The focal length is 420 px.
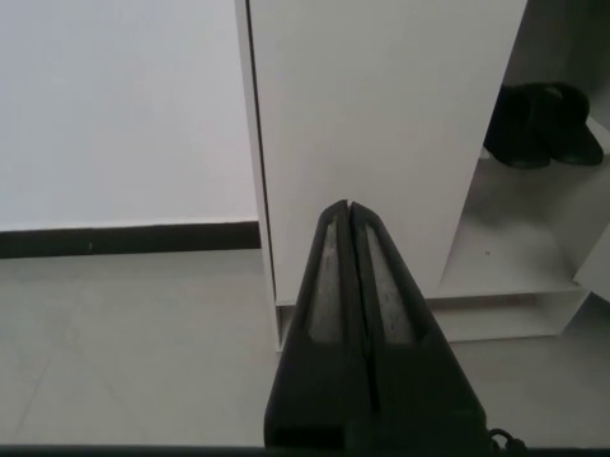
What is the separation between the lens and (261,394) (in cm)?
68.9

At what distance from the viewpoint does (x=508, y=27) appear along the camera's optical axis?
1.255 ft

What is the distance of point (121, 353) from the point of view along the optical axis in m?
0.744

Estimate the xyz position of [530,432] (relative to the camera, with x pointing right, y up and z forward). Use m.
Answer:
(0.355, -0.321, 0.642)

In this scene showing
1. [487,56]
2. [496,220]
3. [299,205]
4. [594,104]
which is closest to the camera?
[487,56]

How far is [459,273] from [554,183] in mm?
247

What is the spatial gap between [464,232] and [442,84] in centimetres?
39.2

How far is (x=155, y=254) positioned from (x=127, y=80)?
378 millimetres

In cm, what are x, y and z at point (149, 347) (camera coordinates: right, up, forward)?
(-28.0, -21.3, 75.3)

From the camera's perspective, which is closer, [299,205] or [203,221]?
[299,205]

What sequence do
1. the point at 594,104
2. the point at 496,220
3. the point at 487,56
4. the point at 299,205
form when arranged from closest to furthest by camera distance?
the point at 487,56 → the point at 299,205 → the point at 594,104 → the point at 496,220

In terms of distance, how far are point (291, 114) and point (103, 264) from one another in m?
0.657

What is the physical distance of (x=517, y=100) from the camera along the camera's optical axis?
2.011 feet

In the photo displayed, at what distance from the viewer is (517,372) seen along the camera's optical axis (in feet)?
2.334

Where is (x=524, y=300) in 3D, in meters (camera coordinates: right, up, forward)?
(0.422, -0.138, 0.791)

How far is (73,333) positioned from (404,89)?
0.719 m

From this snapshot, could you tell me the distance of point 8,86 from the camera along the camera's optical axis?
0.682 m

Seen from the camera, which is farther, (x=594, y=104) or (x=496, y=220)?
(x=496, y=220)

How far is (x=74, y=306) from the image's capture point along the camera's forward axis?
2.683 feet

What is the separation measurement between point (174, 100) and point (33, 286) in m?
0.491

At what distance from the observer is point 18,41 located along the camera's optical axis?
2.096ft

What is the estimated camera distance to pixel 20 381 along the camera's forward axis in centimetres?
71.0
